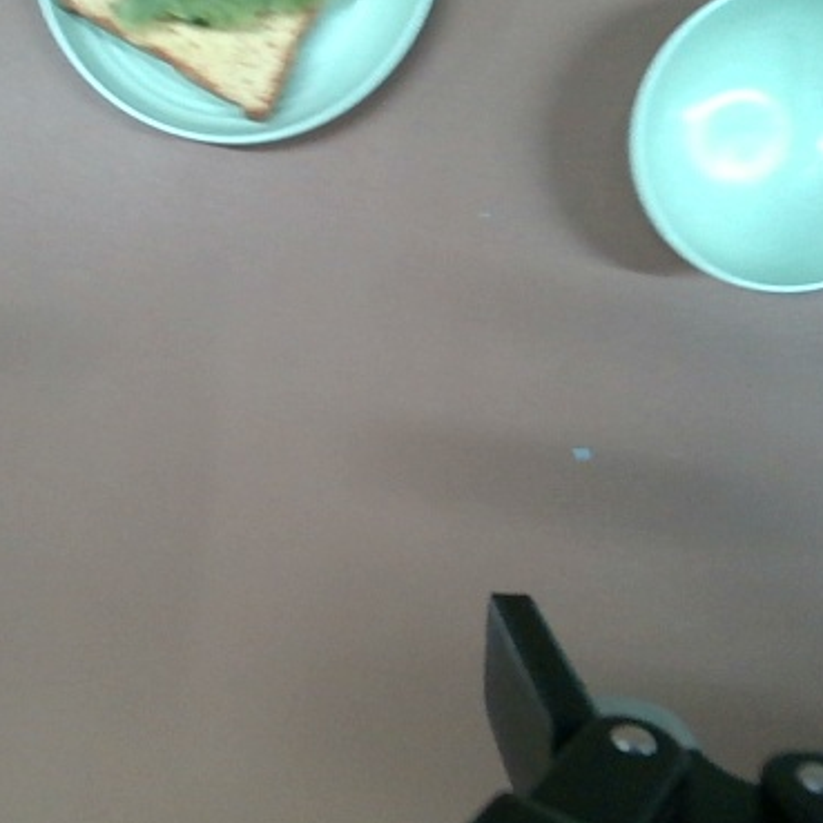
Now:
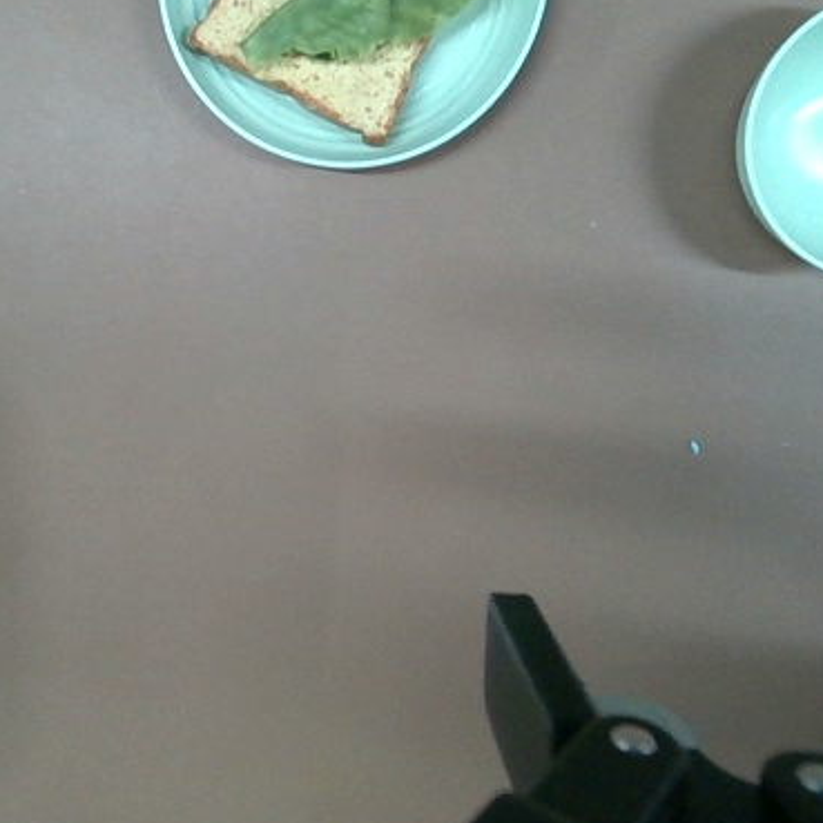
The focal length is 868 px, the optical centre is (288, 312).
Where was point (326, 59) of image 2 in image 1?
[203, 25]
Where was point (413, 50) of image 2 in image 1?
[298, 19]
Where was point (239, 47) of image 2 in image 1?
[112, 9]
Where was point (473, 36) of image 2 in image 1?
[363, 8]
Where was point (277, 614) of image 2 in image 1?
[144, 609]
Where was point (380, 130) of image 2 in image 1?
[261, 104]
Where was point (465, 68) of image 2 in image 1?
[353, 42]
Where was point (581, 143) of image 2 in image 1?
[474, 129]
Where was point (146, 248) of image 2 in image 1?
[17, 219]
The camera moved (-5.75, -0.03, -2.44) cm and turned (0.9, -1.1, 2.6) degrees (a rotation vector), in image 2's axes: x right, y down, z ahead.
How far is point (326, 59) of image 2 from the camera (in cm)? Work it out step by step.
In image 1: (203, 25)
Lens distortion: small
Corrected for the turn = (203, 25) rotated by (-0.9, 1.1, -2.6) degrees = (208, 44)
Shift in x = 208 − 326 = -118 px
Pixels from centre = 208 − 288 = -80 px
Depth = (focal length × move right − pixels from centre × move ahead) / shift = (868 × (-5.75) − (-80) × (-2.44)) / (-118) = (-4991 − 195.2) / (-118) = -5186.2 / (-118) = 44.0 cm
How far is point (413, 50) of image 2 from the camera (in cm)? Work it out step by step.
In image 1: (298, 19)
Lens distortion: small
Corrected for the turn = (298, 19) rotated by (-0.9, 1.1, -2.6) degrees = (302, 34)
Shift in x = 302 − 413 = -111 px
Pixels from centre = 302 − 288 = 14 px
Depth = (focal length × move right − pixels from centre × move ahead) / shift = (868 × (-5.75) − 14 × (-2.44)) / (-111) = (-4991 − (-34.16)) / (-111) = -4956.84 / (-111) = 44.7 cm
